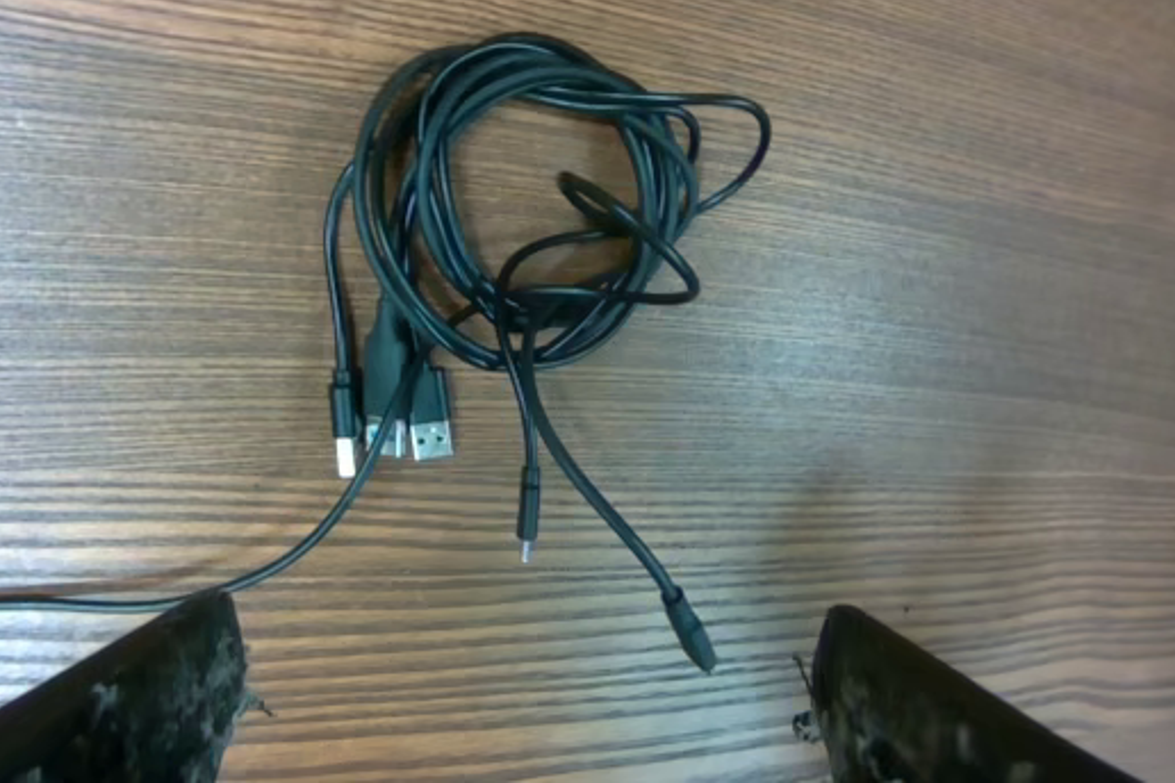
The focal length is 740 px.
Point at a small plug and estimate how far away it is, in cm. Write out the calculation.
Location: (429, 417)
Endpoints: (424, 362), (432, 458)
Size in pixels = √((432 − 424)² + (458 − 362)²) = 96 px
Real size ≈ 3.1 cm
Depth = focal length × real size ÷ size in pixels = 740 × 3.1 ÷ 96 = 23.9 cm
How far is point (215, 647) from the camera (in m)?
0.088
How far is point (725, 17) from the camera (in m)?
0.252
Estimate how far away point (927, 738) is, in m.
0.069
